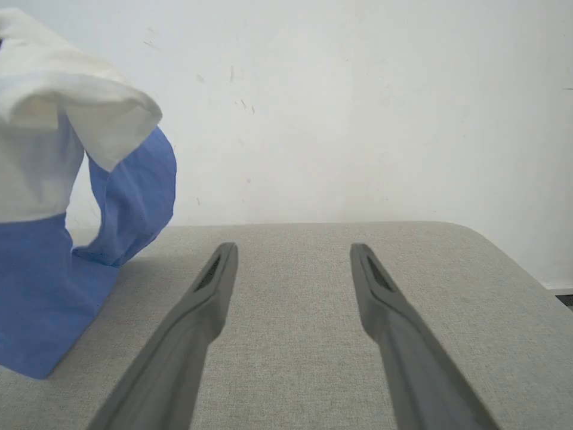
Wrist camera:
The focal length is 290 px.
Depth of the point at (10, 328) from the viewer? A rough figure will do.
23 centimetres
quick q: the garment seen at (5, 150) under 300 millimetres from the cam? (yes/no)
yes
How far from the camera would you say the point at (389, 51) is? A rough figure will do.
54 centimetres
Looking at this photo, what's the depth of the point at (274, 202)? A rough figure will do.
69 centimetres
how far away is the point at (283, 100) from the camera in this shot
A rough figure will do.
59 centimetres
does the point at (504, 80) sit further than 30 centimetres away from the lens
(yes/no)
yes
